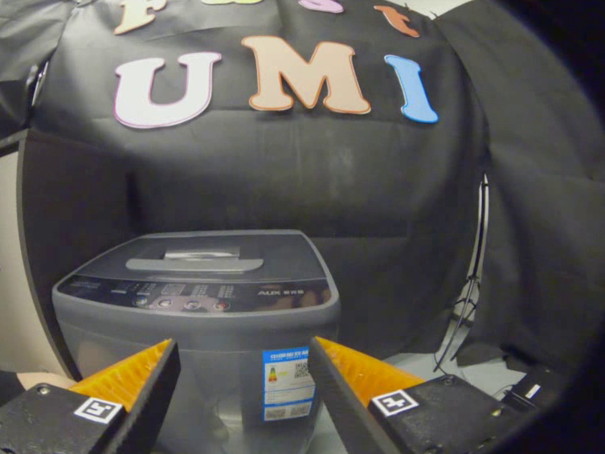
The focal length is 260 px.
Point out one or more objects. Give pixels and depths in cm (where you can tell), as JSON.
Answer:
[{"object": "washing machine", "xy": [198, 323]}, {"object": "pale floor", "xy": [417, 364], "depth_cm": 69.4}, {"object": "thin stand", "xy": [477, 258]}, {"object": "lid handle", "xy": [195, 264]}]

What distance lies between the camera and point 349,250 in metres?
0.535

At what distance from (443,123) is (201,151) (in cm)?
58.2

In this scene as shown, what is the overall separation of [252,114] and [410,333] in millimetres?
709

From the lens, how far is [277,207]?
50.7 cm

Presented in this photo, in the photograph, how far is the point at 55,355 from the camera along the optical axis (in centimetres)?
18.0

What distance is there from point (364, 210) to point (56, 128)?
712 millimetres

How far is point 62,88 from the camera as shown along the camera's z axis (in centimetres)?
32.9

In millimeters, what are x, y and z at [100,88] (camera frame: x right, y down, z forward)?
(-404, -357, 363)

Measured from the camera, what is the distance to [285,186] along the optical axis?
19.53 inches

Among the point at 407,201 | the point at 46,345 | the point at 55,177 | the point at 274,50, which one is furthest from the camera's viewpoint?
the point at 407,201

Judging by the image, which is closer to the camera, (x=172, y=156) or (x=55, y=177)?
(x=55, y=177)

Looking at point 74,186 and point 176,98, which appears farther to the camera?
point 176,98

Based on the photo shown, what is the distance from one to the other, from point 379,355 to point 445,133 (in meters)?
0.672

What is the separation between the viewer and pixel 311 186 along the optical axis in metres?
0.501

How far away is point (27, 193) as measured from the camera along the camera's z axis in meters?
0.196

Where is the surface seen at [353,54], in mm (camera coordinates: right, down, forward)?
(147, -457, 481)

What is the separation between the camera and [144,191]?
1.490 ft
